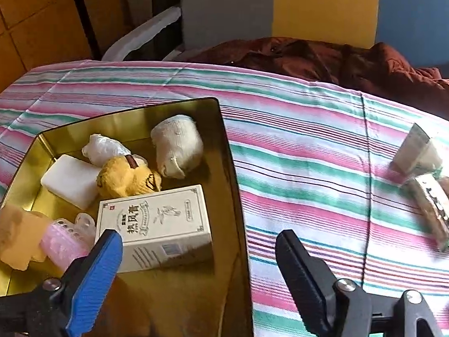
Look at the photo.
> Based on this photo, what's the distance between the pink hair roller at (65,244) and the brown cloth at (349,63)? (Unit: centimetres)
Roughly 79.7 centimetres.
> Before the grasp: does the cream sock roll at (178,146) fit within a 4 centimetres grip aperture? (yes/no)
No
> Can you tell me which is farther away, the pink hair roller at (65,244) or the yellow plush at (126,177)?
That would be the yellow plush.
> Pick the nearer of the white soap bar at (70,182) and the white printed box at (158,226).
the white printed box
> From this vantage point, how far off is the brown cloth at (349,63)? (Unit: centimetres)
62.3 centimetres from the camera.
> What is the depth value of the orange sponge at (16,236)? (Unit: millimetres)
I'd say 190 millimetres.
